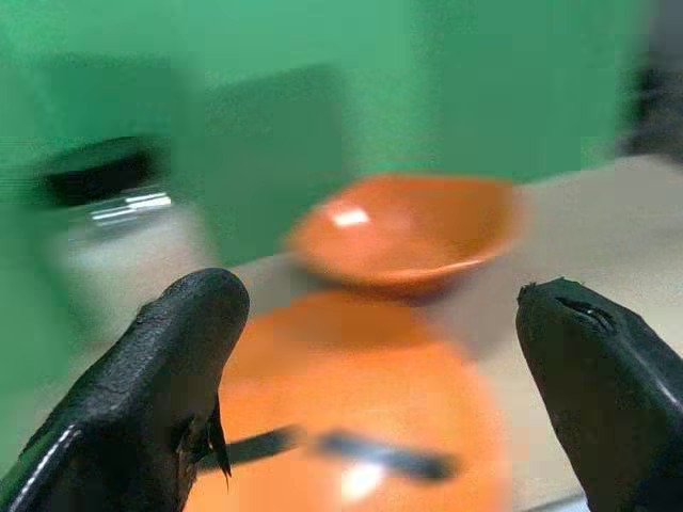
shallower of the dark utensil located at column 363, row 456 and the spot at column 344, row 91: dark utensil located at column 363, row 456
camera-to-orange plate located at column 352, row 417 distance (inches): 11
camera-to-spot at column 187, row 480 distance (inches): 3
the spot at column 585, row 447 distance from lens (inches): 3
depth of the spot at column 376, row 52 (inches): 17
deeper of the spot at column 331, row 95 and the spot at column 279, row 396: spot at column 331, row 95
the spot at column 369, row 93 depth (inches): 17
